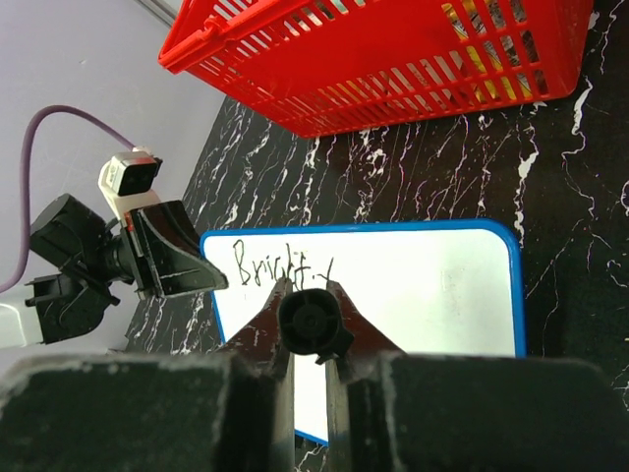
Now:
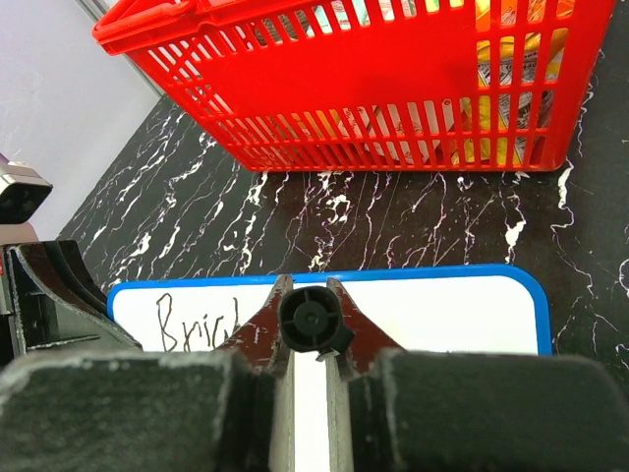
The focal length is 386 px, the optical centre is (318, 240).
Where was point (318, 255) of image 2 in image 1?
[361, 206]
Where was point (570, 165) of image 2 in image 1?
[589, 86]
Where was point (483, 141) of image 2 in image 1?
[486, 82]
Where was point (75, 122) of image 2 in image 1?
[170, 119]
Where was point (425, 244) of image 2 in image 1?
[447, 186]
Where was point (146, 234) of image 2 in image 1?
[234, 204]
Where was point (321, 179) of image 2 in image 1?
[362, 136]
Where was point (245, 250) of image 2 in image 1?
[306, 209]
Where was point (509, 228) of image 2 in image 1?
[522, 161]
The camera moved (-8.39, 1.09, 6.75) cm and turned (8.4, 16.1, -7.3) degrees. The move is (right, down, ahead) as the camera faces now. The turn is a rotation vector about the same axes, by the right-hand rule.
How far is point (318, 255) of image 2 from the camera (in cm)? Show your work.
In image 1: (361, 206)
Lens distortion: small
Without the rotation = (361, 206) rotated by (-8.4, -16.1, 7.3) degrees = (252, 262)
Parallax in x = 252 - 318 = -66 px
Pixels from centre = 252 - 318 = -66 px
Depth = (focal length * move right - pixels from centre * move ahead) / parallax = (386 * (-8.39) - (-66) * 6.75) / (-66) = (-3238.54 - (-445.5)) / (-66) = -2793.04 / (-66) = 42.3 cm
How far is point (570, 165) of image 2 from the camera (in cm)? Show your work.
In image 1: (589, 86)
Lens distortion: small
Without the rotation = (589, 86) rotated by (-8.4, -16.1, 7.3) degrees = (455, 188)
Parallax in x = 455 - 570 = -115 px
Pixels from centre = 455 - 318 = 137 px
Depth = (focal length * move right - pixels from centre * move ahead) / parallax = (386 * (-8.39) - 137 * 6.75) / (-115) = (-3238.54 - 924.75) / (-115) = -4163.29 / (-115) = 36.2 cm
